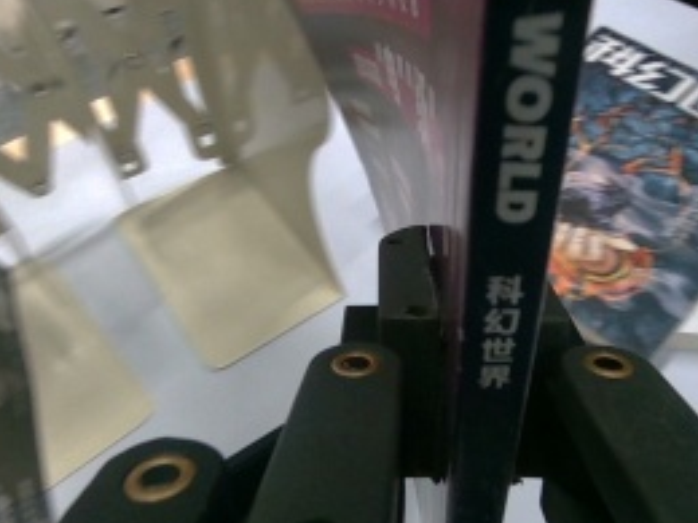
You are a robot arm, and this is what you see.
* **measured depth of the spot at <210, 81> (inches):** 13.9
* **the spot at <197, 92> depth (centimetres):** 37.5
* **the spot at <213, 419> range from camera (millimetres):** 296
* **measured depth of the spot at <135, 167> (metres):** 0.376
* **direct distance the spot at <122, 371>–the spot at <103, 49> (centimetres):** 16.7
